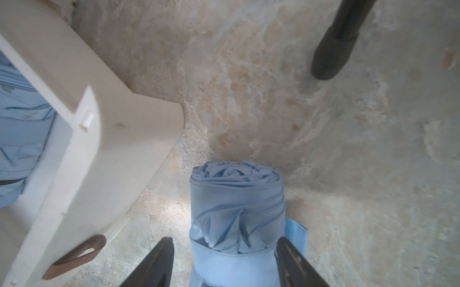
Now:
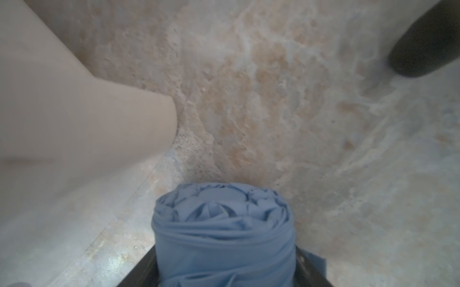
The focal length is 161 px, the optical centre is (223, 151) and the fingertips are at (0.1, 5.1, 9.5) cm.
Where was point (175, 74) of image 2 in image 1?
[182, 89]
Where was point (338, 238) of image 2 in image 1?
[298, 196]
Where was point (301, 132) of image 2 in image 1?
[263, 120]
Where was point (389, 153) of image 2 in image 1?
[324, 131]
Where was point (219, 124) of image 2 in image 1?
[210, 119]
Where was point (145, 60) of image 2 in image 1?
[164, 82]
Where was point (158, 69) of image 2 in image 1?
[172, 87]
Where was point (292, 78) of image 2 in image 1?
[253, 86]
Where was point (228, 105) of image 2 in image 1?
[215, 106]
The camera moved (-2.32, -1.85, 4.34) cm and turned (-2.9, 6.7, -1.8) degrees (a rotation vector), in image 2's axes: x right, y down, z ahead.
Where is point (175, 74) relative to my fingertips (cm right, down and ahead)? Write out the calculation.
Same point in image 1: (182, 89)
Lens distortion: small
Corrected for the turn = (182, 89) rotated by (2.9, -6.7, 1.8) degrees = (162, 75)
Disparity in x = 162 − 175 = -13 px
Pixels from centre = 162 − 223 = -61 px
Depth = (focal length × move right − pixels from centre × move ahead) / disparity = (161 × (-2.32) − (-61) × 4.34) / (-13) = (-373.52 − (-264.74)) / (-13) = -108.78 / (-13) = 8.4 cm
Right of the camera ≈ -2.5 cm
Down from the camera ≈ -3.8 cm
Offset = (right, down, depth) − fingertips = (-2.5, -3.8, 8.4) − (0.1, 5.1, 9.5) = (-2.6, -8.9, -1.1) cm
Between the fingers? no
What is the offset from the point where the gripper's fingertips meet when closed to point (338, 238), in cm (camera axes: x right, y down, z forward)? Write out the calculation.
Same point in image 1: (298, 196)
Lens distortion: small
Corrected for the turn = (298, 196) rotated by (2.9, -6.7, 1.8) degrees = (274, 187)
Disparity in x = 274 − 338 = -64 px
Pixels from centre = 274 − 223 = 51 px
Depth = (focal length × move right − pixels from centre × move ahead) / disparity = (161 × (-2.32) − 51 × 4.34) / (-64) = (-373.52 − 221.34) / (-64) = -594.86 / (-64) = 9.3 cm
Right of the camera ≈ 6.7 cm
Down from the camera ≈ 4.7 cm
Offset = (right, down, depth) − fingertips = (6.7, 4.7, 9.3) − (0.1, 5.1, 9.5) = (6.6, -0.4, -0.2) cm
Between the fingers? no
